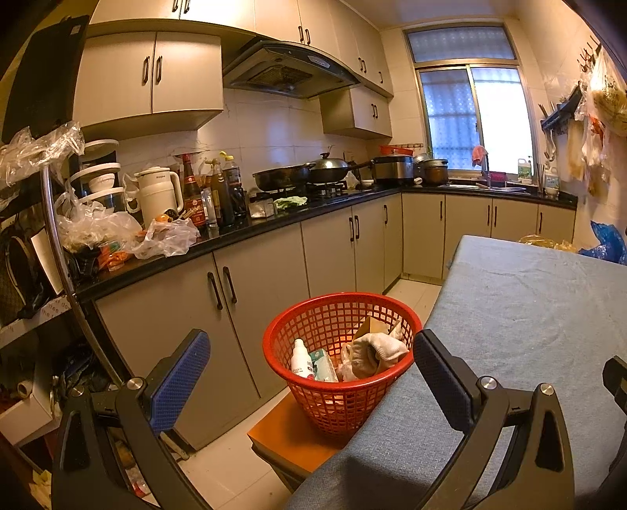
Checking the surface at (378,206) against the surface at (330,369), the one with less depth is the surface at (330,369).
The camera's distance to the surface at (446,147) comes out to 1917 millimeters.
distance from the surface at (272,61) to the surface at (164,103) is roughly 572 millimeters
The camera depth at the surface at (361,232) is 1324 millimeters.
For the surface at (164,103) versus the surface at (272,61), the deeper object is the surface at (272,61).
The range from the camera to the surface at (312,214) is 991 millimeters.
